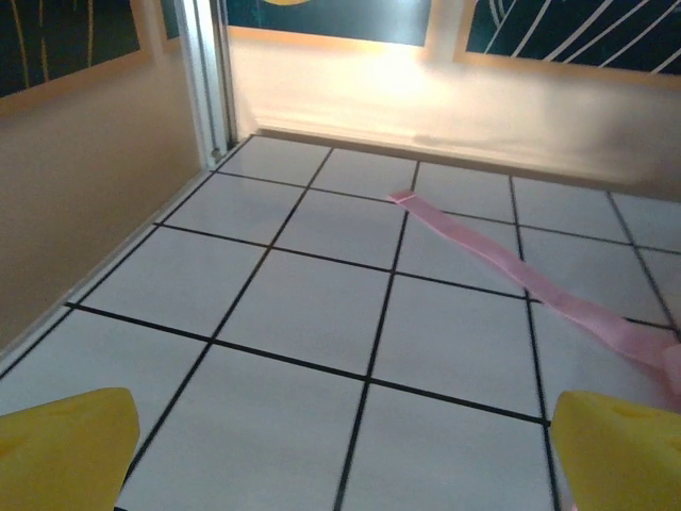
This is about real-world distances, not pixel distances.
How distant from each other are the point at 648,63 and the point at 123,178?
50.0cm

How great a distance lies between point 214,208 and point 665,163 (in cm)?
46.1

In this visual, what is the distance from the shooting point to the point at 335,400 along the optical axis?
9.24 inches

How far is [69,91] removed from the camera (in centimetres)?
31.8

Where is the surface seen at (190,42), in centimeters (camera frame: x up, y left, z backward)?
(23.0, 15.7, -44.5)

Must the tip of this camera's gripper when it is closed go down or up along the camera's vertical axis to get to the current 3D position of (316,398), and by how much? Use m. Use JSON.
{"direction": "down", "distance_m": 0.044}

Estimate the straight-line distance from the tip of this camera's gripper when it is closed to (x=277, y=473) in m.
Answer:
0.132

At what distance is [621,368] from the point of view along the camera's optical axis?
262 mm

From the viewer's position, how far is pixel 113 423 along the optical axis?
0.280ft

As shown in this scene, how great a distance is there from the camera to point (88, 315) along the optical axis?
0.273 m

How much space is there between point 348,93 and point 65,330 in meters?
0.363

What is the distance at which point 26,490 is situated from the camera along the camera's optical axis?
0.063 meters

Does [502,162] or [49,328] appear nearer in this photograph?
[49,328]

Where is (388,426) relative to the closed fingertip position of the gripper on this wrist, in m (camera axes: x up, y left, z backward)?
(-0.056, -0.026, -0.131)

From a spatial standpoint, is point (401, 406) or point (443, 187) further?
point (443, 187)

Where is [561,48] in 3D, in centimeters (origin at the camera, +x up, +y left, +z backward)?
(20.2, -21.4, -40.1)

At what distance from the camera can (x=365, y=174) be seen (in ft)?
1.452

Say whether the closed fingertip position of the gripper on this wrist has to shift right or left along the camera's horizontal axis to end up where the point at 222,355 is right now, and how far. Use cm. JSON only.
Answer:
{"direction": "left", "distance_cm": 7.2}

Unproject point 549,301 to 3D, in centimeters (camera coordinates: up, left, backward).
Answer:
(-3.2, -15.4, -30.5)

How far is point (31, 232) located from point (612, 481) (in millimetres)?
356

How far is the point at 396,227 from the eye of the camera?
370 millimetres

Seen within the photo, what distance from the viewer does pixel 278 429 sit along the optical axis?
21.9cm

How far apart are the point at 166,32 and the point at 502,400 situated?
0.443 meters

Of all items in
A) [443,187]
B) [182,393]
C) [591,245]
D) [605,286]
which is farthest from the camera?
[443,187]

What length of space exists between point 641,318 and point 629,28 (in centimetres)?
27.1

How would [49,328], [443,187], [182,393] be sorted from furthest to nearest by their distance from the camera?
1. [443,187]
2. [49,328]
3. [182,393]

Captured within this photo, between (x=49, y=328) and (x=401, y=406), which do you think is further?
(x=49, y=328)
